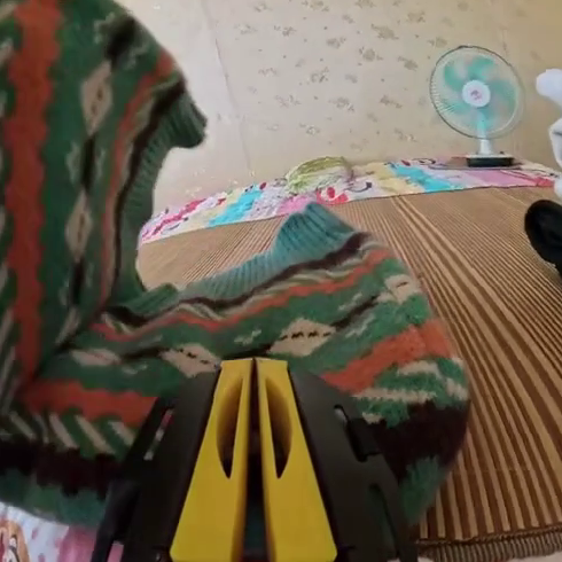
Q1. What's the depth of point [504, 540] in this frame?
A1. ~9.7 cm

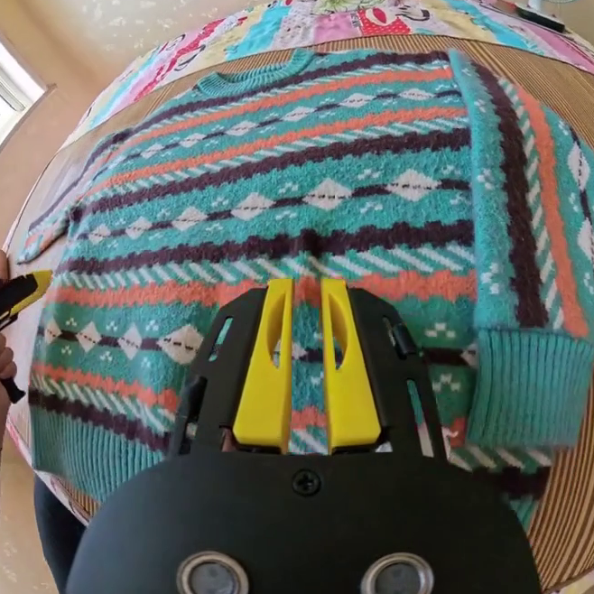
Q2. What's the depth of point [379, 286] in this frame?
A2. ~17.5 cm

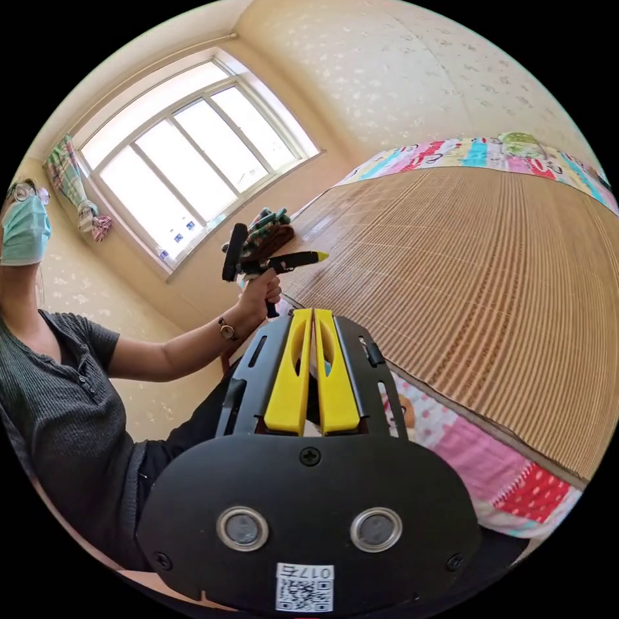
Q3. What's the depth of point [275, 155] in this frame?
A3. ~151.0 cm

